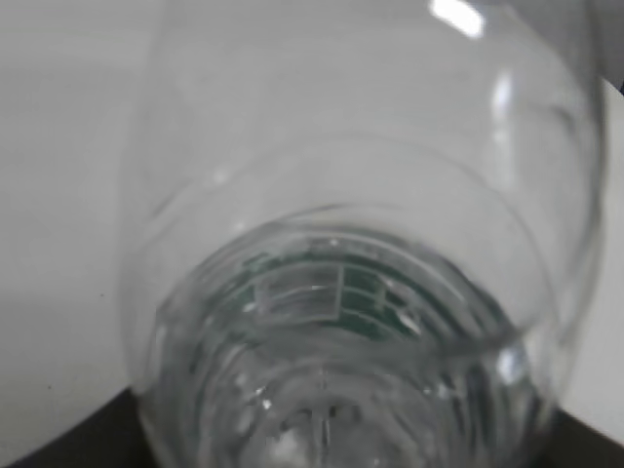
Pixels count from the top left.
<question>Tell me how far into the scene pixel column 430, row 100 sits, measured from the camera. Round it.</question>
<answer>Estimated at 35cm.</answer>
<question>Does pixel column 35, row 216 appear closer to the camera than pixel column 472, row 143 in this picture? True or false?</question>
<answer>True.</answer>
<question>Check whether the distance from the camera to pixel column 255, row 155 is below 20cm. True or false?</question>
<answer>False.</answer>
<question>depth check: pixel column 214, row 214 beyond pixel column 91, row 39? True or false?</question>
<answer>False.</answer>
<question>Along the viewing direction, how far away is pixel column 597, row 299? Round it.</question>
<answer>Estimated at 22cm.</answer>
